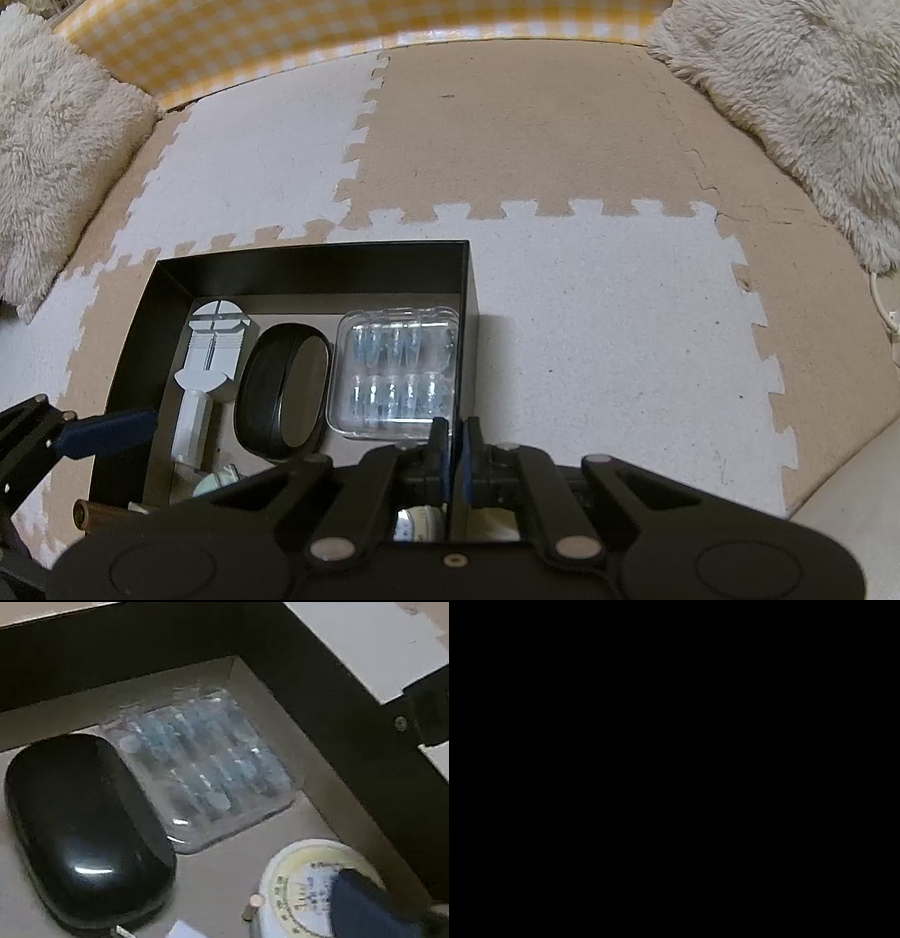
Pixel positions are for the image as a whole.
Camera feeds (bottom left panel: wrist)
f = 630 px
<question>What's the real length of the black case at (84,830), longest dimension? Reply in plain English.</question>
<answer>I'd put the black case at (84,830) at 81 millimetres.</answer>
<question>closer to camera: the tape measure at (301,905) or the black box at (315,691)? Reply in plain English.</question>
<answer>The closer one is the tape measure.</answer>
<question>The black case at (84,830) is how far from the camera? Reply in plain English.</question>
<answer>Roughly 215 millimetres from the viewpoint.</answer>
